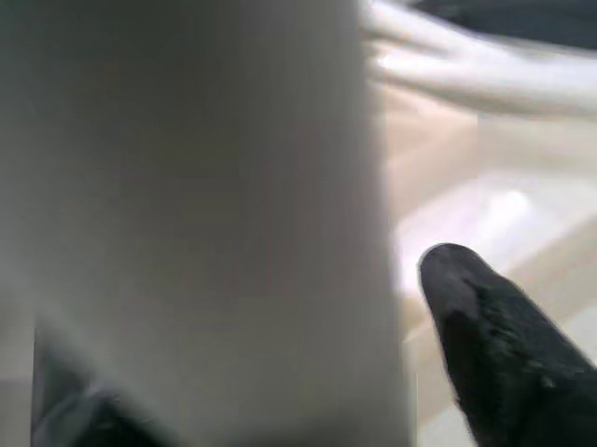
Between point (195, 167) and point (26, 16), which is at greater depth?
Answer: Point (195, 167).
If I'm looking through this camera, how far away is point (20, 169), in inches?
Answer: About 2.4 inches.
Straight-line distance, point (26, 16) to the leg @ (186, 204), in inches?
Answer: About 1.6 inches.
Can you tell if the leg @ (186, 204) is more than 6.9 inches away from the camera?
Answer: No.
